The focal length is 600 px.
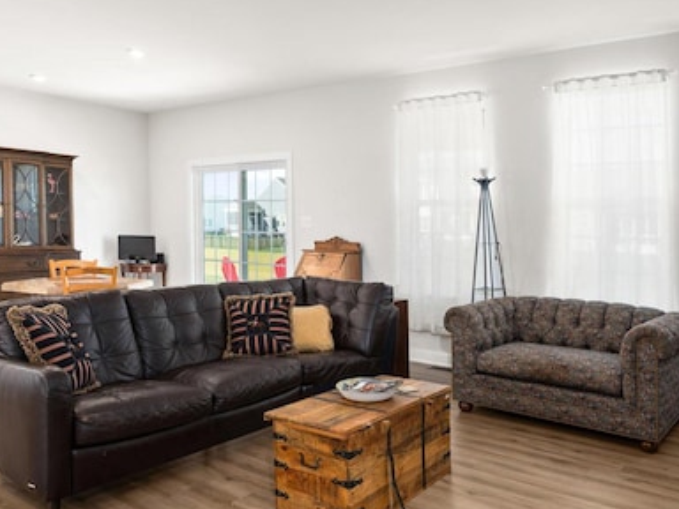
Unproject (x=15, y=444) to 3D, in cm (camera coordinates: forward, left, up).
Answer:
(270, 140, -82)

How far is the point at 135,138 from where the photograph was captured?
8.01 m

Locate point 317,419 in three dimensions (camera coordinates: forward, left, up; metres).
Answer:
(2.56, 0.09, -0.70)

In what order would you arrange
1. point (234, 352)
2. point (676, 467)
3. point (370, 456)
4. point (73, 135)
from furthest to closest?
point (73, 135) → point (234, 352) → point (676, 467) → point (370, 456)

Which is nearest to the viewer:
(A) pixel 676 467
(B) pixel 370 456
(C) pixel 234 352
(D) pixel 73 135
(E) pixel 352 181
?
(B) pixel 370 456

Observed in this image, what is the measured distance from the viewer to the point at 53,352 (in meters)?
2.94

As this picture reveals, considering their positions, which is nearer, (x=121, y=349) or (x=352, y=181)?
(x=121, y=349)

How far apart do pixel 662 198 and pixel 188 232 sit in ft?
17.9

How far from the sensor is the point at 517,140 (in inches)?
197

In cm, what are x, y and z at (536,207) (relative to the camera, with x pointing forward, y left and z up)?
(491, -164, 39)

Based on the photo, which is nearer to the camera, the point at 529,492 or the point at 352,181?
the point at 529,492

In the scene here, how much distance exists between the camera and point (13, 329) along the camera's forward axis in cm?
295

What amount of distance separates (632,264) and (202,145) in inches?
201

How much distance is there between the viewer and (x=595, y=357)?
144 inches

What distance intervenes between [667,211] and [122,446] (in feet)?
12.6

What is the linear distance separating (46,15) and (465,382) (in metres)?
3.86

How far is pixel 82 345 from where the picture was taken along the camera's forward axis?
10.4 feet

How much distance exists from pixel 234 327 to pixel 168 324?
41 cm

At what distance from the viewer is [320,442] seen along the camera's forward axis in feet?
8.14

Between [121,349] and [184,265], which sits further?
[184,265]

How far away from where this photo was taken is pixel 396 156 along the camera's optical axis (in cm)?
572

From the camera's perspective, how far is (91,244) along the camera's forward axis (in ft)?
24.9

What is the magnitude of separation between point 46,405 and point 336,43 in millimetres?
3472
